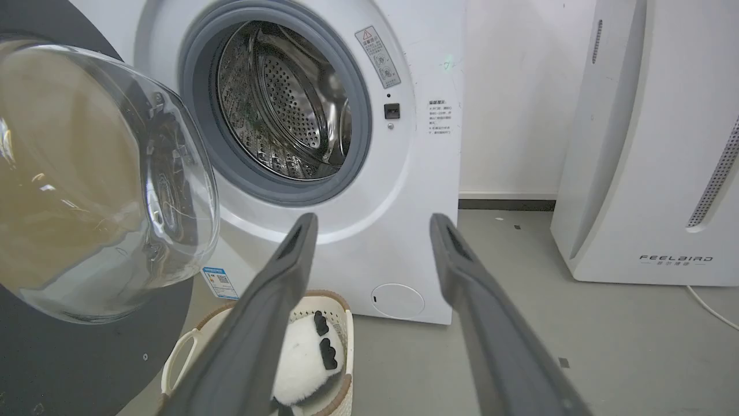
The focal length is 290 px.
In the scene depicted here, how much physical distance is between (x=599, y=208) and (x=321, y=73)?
751 millimetres

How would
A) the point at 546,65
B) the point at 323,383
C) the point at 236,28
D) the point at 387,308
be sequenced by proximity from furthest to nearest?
1. the point at 546,65
2. the point at 387,308
3. the point at 323,383
4. the point at 236,28

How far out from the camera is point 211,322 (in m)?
0.538

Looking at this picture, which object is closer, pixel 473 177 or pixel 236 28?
pixel 236 28

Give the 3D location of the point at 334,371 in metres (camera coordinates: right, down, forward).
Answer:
(-0.059, 0.291, 0.493)

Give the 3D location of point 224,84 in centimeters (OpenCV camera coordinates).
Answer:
(-28.9, -24.3, 56.6)

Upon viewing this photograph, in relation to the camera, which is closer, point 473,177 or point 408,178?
point 408,178

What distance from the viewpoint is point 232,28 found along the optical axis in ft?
1.402

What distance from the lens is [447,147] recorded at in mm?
405

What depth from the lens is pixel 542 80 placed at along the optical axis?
2.522 ft

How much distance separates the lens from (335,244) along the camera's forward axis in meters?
0.554

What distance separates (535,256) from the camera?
796 mm

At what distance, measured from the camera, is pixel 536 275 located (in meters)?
0.734

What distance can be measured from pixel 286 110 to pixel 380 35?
56.0cm

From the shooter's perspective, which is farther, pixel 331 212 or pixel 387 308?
pixel 387 308

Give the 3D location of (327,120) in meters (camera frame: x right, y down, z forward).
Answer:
(-0.121, -0.251, 0.840)

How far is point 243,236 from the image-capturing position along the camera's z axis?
1.963ft

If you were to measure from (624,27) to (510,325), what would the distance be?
25.08 inches

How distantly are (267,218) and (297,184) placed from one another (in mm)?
97

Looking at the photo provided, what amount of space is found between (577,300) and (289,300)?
795 mm

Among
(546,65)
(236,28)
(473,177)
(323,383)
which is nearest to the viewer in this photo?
(236,28)

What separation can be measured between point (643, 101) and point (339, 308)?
0.633m

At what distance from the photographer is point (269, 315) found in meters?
0.072
